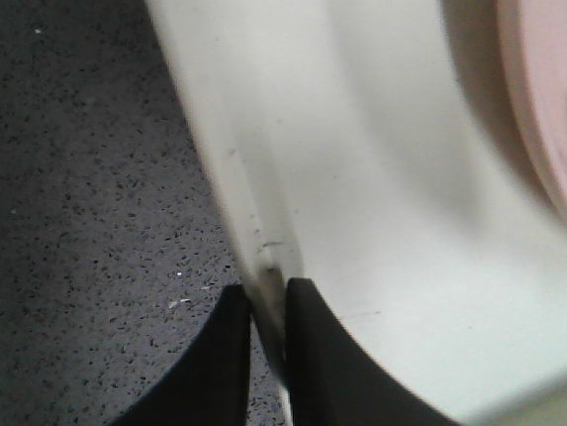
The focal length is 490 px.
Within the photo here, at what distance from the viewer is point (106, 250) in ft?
0.762

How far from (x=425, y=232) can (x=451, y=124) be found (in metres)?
0.031

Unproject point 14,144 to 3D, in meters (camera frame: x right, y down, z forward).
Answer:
(-0.126, -0.032, 0.223)

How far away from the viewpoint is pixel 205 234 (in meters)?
0.244

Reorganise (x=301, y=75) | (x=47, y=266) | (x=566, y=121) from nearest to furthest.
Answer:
1. (x=301, y=75)
2. (x=566, y=121)
3. (x=47, y=266)

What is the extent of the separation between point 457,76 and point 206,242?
0.148 meters

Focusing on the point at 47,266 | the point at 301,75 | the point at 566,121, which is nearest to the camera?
the point at 301,75

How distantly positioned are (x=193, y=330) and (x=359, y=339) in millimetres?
122

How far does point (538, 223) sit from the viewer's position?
152mm

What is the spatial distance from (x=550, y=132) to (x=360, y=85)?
0.057 meters

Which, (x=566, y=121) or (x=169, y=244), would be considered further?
(x=169, y=244)

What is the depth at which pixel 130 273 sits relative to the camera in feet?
0.771

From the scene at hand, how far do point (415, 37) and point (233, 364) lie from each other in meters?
0.098

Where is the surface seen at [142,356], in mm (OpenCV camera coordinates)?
(-68, 69, 238)

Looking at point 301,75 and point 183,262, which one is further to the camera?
point 183,262

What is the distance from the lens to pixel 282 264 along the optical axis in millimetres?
134

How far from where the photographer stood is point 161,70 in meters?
0.236

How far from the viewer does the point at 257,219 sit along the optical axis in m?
0.130

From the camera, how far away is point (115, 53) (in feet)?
0.757

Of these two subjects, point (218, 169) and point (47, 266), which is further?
point (47, 266)

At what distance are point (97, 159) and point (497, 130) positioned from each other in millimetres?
175

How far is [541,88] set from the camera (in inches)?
5.43

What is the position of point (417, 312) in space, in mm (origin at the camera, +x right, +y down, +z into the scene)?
(39, 29, 146)
